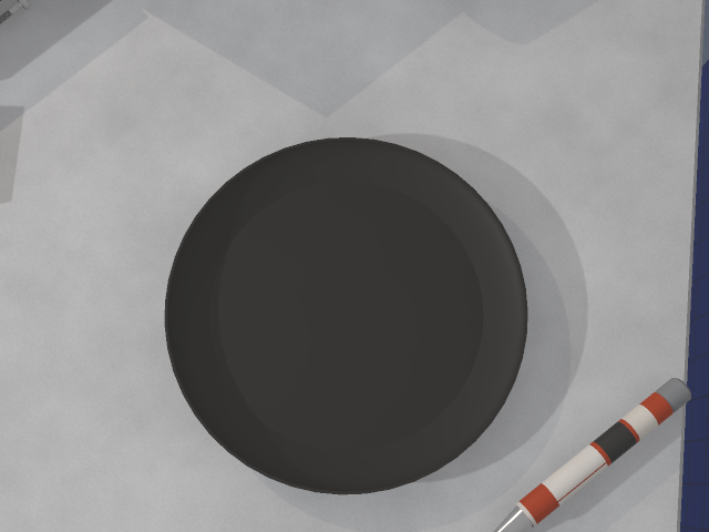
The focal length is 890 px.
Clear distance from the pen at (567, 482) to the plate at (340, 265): 2.8 centimeters
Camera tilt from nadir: 14 degrees
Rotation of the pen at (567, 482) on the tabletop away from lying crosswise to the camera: 37 degrees
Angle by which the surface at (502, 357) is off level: 24 degrees
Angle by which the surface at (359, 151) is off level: 31 degrees
